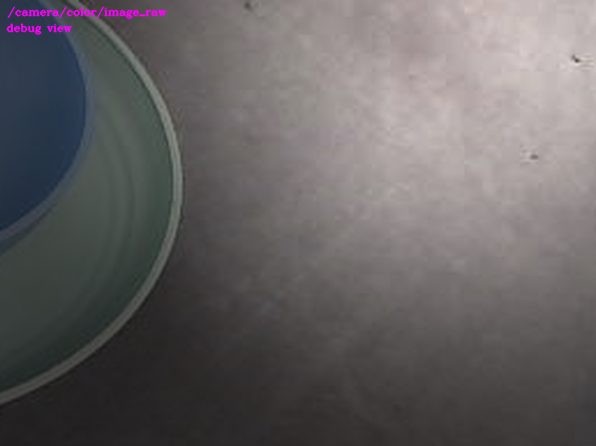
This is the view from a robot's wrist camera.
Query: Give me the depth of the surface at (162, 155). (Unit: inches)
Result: 15.0
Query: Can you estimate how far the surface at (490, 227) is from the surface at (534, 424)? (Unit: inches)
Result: 3.7
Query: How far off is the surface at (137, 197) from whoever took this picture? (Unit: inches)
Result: 14.8
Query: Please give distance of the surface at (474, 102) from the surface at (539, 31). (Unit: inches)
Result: 3.0
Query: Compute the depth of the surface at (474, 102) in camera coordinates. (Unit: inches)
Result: 20.0
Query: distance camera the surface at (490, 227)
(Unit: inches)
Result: 18.5
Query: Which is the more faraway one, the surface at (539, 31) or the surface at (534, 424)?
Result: surface at (539, 31)
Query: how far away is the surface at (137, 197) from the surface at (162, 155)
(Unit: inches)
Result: 0.7
